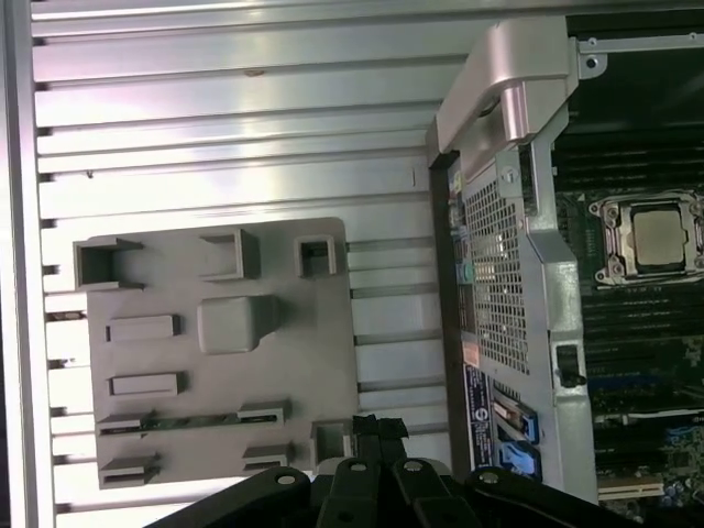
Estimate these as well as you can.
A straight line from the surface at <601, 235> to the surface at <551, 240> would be 7.1 in long.
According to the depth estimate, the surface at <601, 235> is 14.0 in from the camera.
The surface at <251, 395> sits 14.1 in from the camera.
